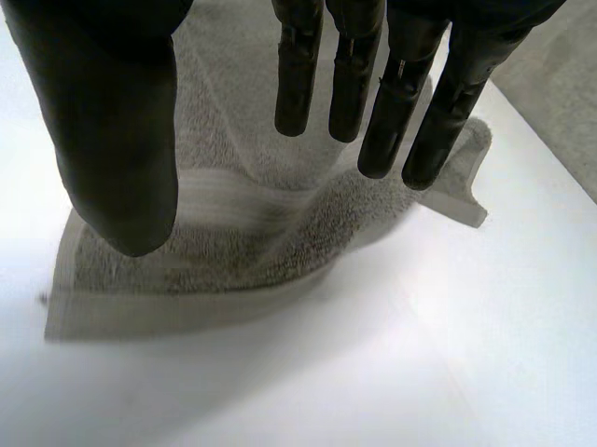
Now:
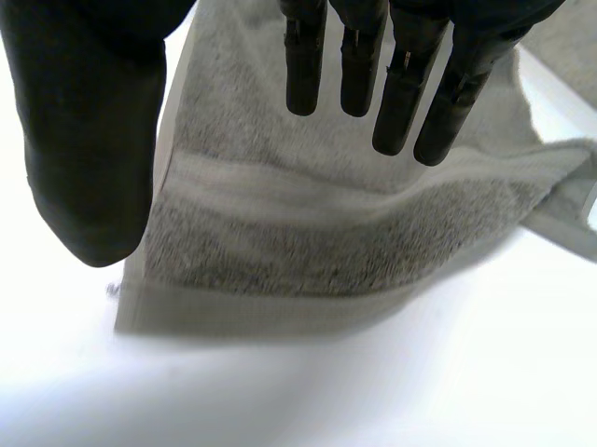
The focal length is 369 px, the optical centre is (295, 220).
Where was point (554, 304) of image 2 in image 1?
[439, 270]
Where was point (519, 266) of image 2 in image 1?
[413, 240]
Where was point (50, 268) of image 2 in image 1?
out of view
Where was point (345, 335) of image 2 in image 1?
[265, 321]
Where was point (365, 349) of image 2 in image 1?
[282, 331]
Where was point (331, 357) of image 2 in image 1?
[253, 342]
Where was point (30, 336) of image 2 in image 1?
out of view
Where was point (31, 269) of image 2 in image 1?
out of view
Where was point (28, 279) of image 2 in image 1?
out of view
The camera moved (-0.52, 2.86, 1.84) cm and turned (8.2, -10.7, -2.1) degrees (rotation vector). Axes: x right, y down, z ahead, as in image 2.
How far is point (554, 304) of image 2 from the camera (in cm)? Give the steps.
Same point in image 1: (439, 270)
Lens distortion: small
With the camera's turn undone = (439, 270) rotated by (-8.2, 10.7, 2.1) degrees = (529, 341)
Disparity in y = 341 - 304 = 37 px
Pixels from centre = 341 - 220 = 121 px
Depth = (focal length * move down - pixels from centre * move ahead) / disparity = (369 * 2.86 - 121 * 1.84) / 37 = (1055.34 - 222.64) / 37 = 832.7 / 37 = 22.5 cm
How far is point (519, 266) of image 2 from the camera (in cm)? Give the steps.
Same point in image 1: (413, 240)
Lens distortion: small
With the camera's turn undone = (413, 240) rotated by (-8.2, 10.7, 2.1) degrees = (496, 304)
Disparity in y = 304 - 266 = 38 px
Pixels from centre = 304 - 220 = 84 px
Depth = (focal length * move down - pixels from centre * move ahead) / disparity = (369 * 2.86 - 84 * 1.84) / 38 = (1055.34 - 154.56) / 38 = 900.78 / 38 = 23.7 cm
